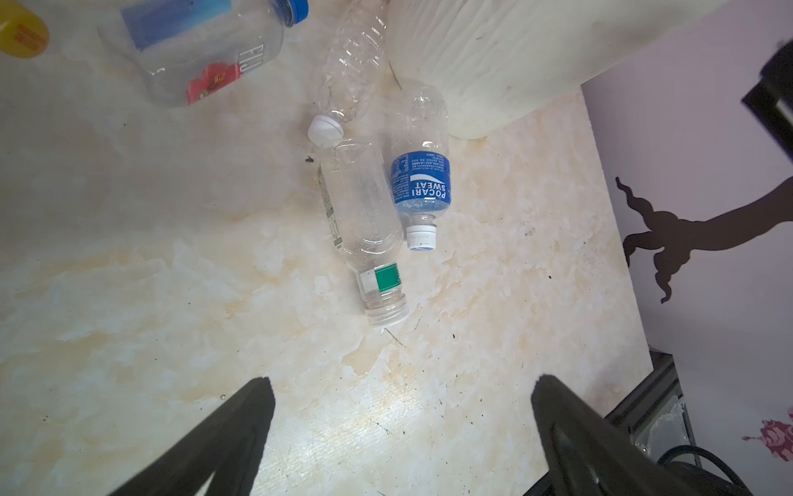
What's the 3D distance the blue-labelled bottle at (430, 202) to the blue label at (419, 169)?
3.2 cm
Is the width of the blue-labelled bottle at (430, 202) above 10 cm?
No
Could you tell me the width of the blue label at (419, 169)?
5.9 cm
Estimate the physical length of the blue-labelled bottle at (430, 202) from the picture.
19.3 cm
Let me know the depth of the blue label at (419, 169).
27.5 cm
